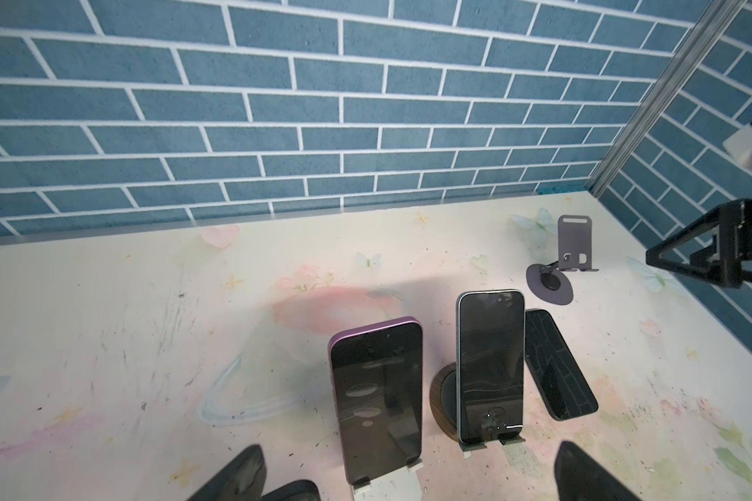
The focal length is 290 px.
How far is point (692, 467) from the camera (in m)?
0.364
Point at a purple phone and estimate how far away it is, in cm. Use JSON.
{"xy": [376, 399], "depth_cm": 22.8}
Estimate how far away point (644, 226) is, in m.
0.648
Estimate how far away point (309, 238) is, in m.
0.471
